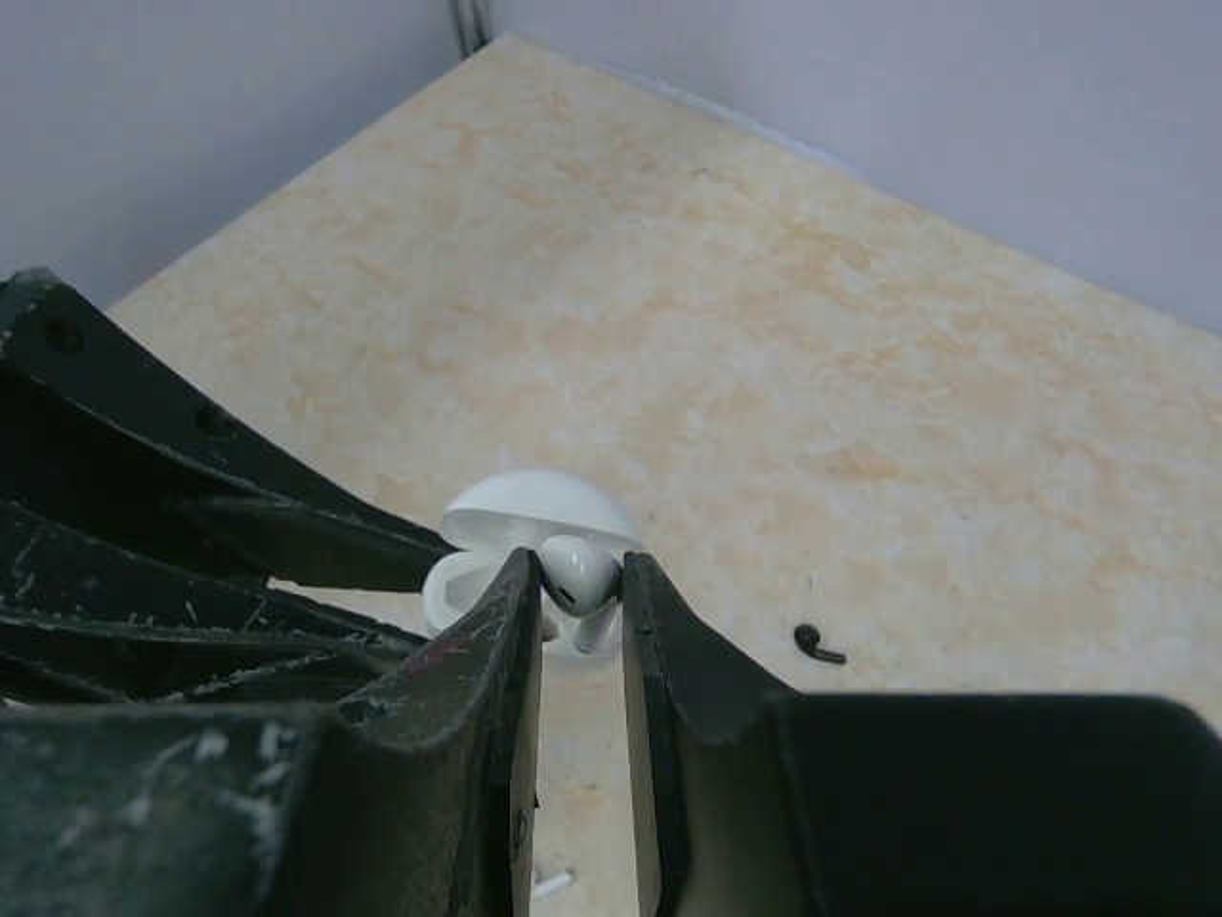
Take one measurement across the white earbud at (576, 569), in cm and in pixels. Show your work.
Real size ≈ 1.7 cm
Edges: (551, 537), (604, 604)
Apparent size = sqrt((604 - 551)^2 + (604 - 537)^2) = 85 px
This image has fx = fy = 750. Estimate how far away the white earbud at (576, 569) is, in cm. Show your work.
Depth = focal length * real size / apparent size = 750 * 1.7 / 85 = 15.0 cm
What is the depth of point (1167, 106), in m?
0.464
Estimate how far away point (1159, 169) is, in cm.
49.1
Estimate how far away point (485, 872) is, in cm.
6.1
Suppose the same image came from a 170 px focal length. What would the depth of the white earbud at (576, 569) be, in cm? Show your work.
Depth = focal length * real size / apparent size = 170 * 1.7 / 85 = 3.4 cm
